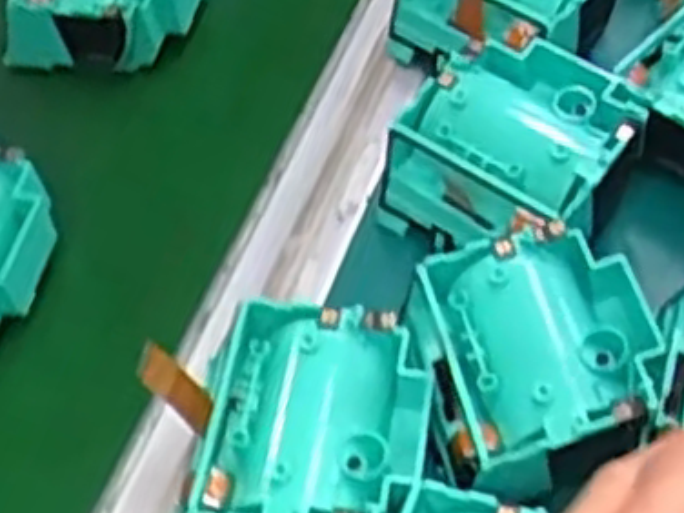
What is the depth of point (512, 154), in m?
0.406
